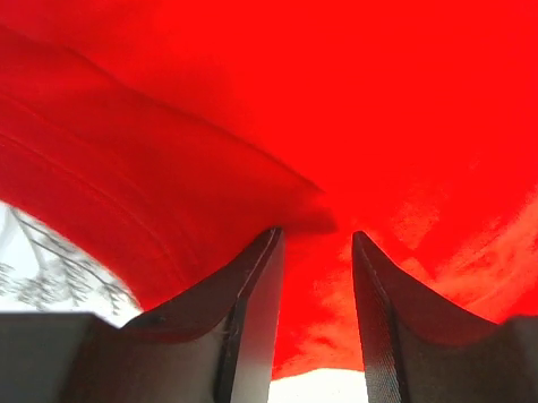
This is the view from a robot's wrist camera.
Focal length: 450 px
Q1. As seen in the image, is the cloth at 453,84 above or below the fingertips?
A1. Above

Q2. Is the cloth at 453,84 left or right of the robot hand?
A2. Right

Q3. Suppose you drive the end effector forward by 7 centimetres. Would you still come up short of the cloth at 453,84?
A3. No

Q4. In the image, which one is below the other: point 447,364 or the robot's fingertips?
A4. Point 447,364

